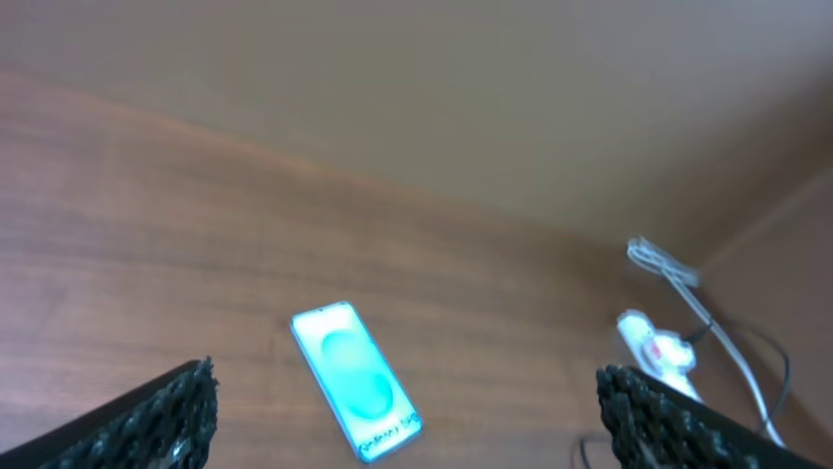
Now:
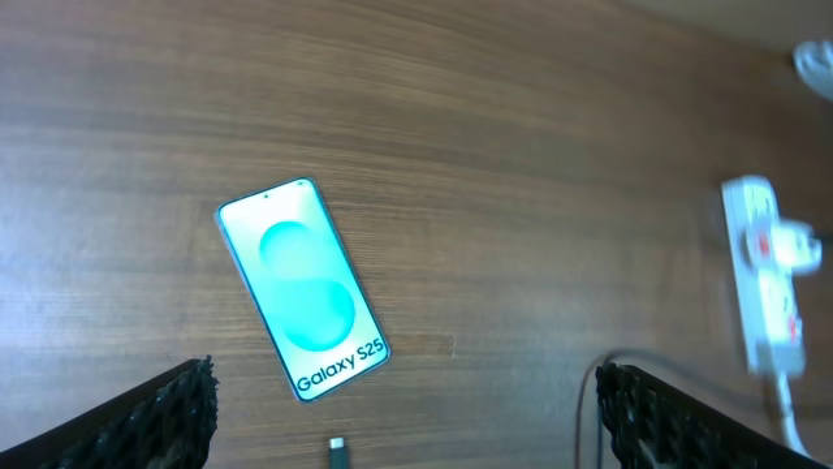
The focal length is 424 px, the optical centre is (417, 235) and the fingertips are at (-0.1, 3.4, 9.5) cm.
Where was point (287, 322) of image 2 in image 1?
[346, 398]
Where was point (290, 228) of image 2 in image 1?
[341, 334]
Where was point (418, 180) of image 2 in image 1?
[418, 311]
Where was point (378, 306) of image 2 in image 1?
[409, 392]
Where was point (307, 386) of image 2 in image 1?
[367, 447]
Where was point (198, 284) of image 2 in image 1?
[278, 373]
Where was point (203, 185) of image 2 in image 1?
[277, 307]
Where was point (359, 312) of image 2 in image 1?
[397, 394]
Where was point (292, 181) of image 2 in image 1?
[337, 302]
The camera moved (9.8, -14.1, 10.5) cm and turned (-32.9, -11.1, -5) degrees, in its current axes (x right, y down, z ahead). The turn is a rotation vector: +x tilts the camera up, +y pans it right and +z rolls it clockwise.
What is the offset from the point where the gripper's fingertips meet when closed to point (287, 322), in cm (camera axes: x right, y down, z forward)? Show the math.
Same point in image 1: (346, 398)
Lens distortion: small
Corrected for the turn = (346, 398) rotated by (32.9, 11.1, 5) degrees = (430, 142)
Parallax in y = 142 - 322 = -180 px
Pixels from centre = 142 - 235 = -93 px
Depth = (focal length * move down - pixels from centre * move ahead) / parallax = (424 * (-14.1) - (-93) * 10.5) / (-180) = (-5978.4 - (-976.5)) / (-180) = -5001.9 / (-180) = 27.8 cm
Right of the camera = (x - centre x) * depth / focal length = (287 - 417) * 27.8 / 424 = -8.5 cm
Down from the camera = (y - centre y) * depth / focal length = (322 - 235) * 27.8 / 424 = 5.7 cm
Offset = (right, down, depth) - fingertips = (-8.5, 5.7, 27.8) - (-0.1, 3.4, 9.5) = (-8.4, 2.3, 18.3) cm
Between the fingers? no
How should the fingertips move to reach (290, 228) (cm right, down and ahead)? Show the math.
Same point in image 1: (341, 334)
Lens distortion: small
Corrected for the turn = (341, 334) rotated by (32.9, 11.1, 5) degrees = (428, 79)
Parallax in y = 79 - 228 = -149 px
Pixels from centre = 79 - 235 = -156 px
Depth = (focal length * move down - pixels from centre * move ahead) / parallax = (424 * (-14.1) - (-156) * 10.5) / (-149) = (-5978.4 - (-1638)) / (-149) = -4340.4 / (-149) = 29.1 cm
Right of the camera = (x - centre x) * depth / focal length = (290 - 417) * 29.1 / 424 = -8.7 cm
Down from the camera = (y - centre y) * depth / focal length = (228 - 235) * 29.1 / 424 = -0.5 cm
Offset = (right, down, depth) - fingertips = (-8.7, -0.5, 29.1) - (-0.1, 3.4, 9.5) = (-8.6, -3.9, 19.6) cm
Between the fingers? no
